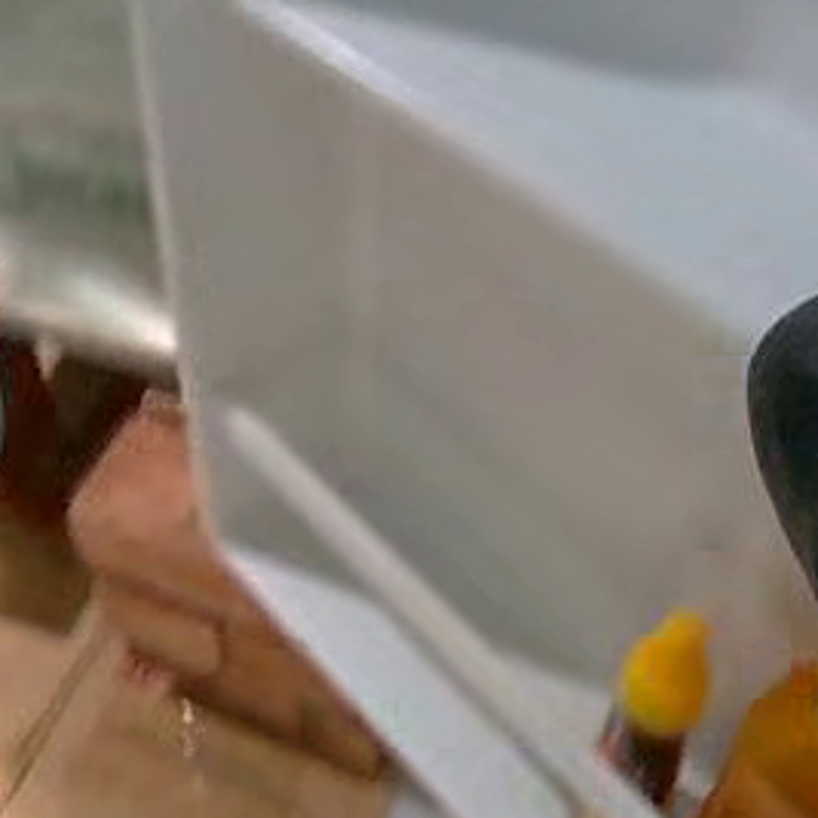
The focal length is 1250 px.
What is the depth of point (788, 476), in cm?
9.6
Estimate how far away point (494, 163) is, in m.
0.33
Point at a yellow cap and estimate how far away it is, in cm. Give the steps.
Location: (663, 675)
Endpoints: (664, 623), (664, 736)
Size in pixels = 736 - 623 = 113 px
Real size: about 4.1 cm
Distance from the camera = focal length * real size / size in pixels = 1250 * 4.1 / 113 = 45.4 cm
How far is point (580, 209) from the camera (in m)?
0.31
